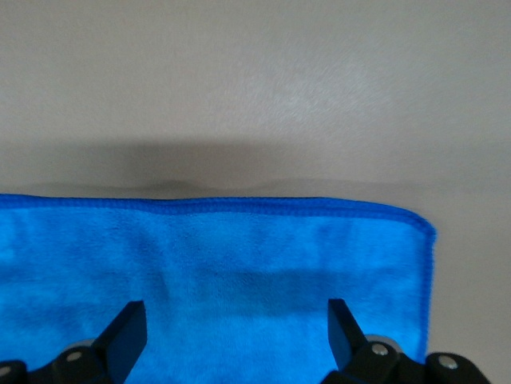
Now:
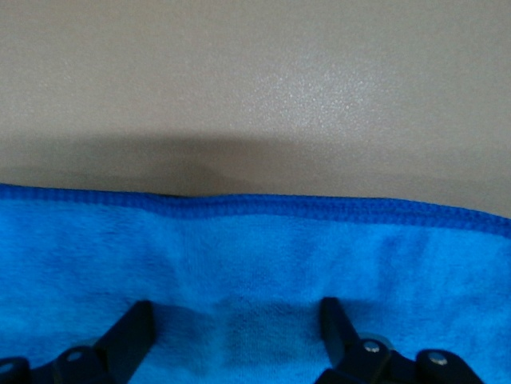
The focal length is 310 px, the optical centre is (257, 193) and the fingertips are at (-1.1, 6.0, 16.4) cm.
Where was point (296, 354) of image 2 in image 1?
[259, 315]
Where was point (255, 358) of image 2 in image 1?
[229, 318]
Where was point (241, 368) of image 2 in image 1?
[218, 326]
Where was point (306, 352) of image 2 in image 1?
[266, 313]
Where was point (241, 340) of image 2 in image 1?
[218, 305]
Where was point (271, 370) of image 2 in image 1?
[241, 328]
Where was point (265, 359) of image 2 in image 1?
[236, 319]
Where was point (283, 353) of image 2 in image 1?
[249, 314]
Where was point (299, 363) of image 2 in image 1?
[261, 322]
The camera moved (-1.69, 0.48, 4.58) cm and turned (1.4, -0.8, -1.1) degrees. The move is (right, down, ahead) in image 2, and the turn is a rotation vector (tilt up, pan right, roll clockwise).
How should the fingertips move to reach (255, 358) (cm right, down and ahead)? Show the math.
Same point in image 1: (229, 318)
Lens distortion: small
Without the rotation = (229, 318) rotated by (-1.4, 0.8, 1.1) degrees = (231, 326)
Shift in y = 326 - 358 = -32 px
Pixels from centre = 326 - 193 = 133 px
Depth = (focal length * move down - pixels from centre * move ahead) / shift = (310 * 0.48 - 133 * 4.58) / (-32) = (148.8 - 609.14) / (-32) = -460.34 / (-32) = 14.4 cm
Right of the camera = (x - centre x) * depth / focal length = (255 - 257) * 14.4 / 310 = -0.1 cm
Down from the camera = (y - centre y) * depth / focal length = (358 - 193) * 14.4 / 310 = 7.7 cm
From the fingertips = (right, down, depth) - fingertips = (-0.1, 7.7, 14.4) - (-1.1, 6.0, 16.4) = (1.0, 1.7, -2.0) cm
Between the fingers? maybe
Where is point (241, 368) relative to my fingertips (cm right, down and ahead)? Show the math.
Same point in image 1: (218, 326)
Lens distortion: small
Without the rotation = (218, 326) rotated by (-1.4, 0.8, 1.1) degrees = (219, 334)
Shift in y = 334 - 368 = -34 px
Pixels from centre = 334 - 193 = 141 px
Depth = (focal length * move down - pixels from centre * move ahead) / shift = (310 * 0.48 - 141 * 4.58) / (-34) = (148.8 - 645.78) / (-34) = -496.98 / (-34) = 14.6 cm
Right of the camera = (x - centre x) * depth / focal length = (241 - 257) * 14.6 / 310 = -0.8 cm
Down from the camera = (y - centre y) * depth / focal length = (368 - 193) * 14.6 / 310 = 8.2 cm
From the fingertips = (right, down, depth) - fingertips = (-0.8, 8.2, 14.6) - (-1.1, 6.0, 16.4) = (0.3, 2.2, -1.8) cm
Between the fingers? no
